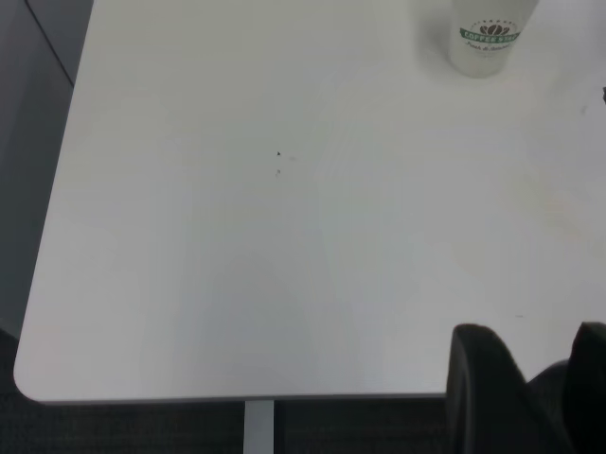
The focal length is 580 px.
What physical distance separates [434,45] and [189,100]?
266 millimetres

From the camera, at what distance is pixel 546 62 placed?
2.001 ft

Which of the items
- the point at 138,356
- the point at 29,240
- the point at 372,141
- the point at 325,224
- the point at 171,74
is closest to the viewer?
the point at 138,356

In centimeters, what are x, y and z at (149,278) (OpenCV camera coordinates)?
(-14.0, 3.9, 50.8)

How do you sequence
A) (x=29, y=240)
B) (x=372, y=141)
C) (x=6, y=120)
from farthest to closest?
(x=29, y=240)
(x=6, y=120)
(x=372, y=141)

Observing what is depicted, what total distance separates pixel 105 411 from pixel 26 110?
0.694 meters

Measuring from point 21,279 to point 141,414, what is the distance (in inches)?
18.82

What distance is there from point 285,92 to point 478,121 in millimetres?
197

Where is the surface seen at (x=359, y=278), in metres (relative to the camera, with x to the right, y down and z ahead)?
(0.043, 0.039, 0.502)

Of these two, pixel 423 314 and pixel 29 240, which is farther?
pixel 29 240

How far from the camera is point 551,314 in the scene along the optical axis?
48.3 centimetres

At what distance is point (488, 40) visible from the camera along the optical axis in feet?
1.802

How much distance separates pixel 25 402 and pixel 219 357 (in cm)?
103.7

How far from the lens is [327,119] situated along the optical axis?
585mm

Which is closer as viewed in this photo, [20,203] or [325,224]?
[325,224]

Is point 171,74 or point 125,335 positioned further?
point 171,74

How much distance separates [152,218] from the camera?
21.12 inches

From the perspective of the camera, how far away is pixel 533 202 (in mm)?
533

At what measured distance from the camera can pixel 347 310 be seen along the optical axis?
0.489 metres

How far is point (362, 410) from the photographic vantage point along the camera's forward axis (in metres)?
1.263

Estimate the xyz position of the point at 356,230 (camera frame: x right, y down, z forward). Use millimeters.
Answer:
(43, -3, 525)

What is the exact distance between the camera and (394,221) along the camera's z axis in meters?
0.528

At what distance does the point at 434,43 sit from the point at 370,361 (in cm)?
35.7
